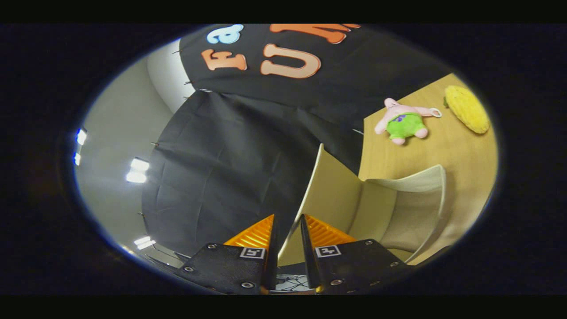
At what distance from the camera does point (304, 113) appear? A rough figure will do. About 903 millimetres
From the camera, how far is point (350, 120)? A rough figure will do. About 865 millimetres
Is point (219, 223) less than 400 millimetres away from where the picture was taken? No
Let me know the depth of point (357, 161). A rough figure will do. About 1009 millimetres
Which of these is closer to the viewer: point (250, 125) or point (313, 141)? Point (250, 125)
